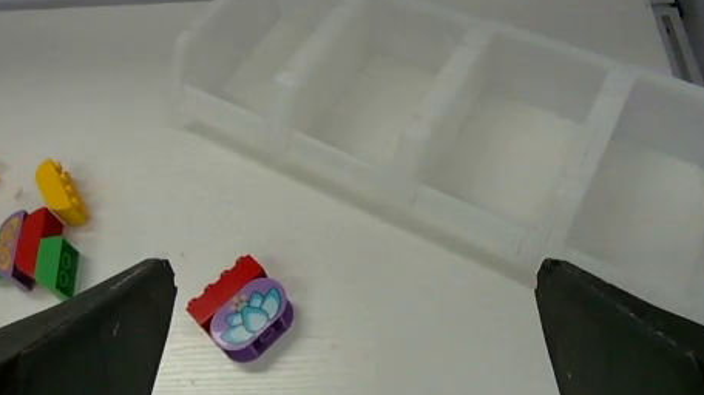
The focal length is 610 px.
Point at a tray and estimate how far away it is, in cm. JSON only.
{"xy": [511, 238], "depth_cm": 45.3}
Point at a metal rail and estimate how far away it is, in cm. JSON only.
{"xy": [676, 36], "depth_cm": 61.3}
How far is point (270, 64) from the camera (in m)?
0.62
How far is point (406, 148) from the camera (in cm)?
46.9
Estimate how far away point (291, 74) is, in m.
0.51
